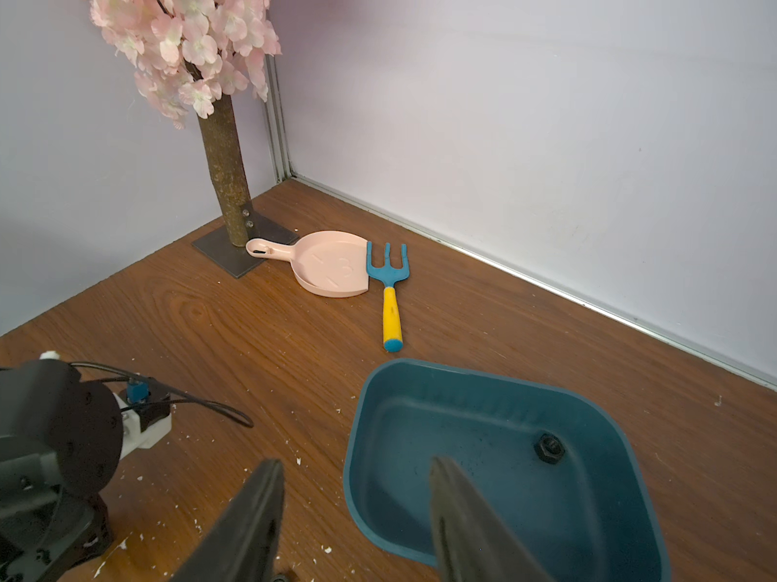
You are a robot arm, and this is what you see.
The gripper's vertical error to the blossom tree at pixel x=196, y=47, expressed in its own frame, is 15 centimeters up.
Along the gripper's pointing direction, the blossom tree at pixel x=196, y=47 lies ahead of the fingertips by 37 centimeters.
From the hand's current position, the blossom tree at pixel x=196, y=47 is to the left.
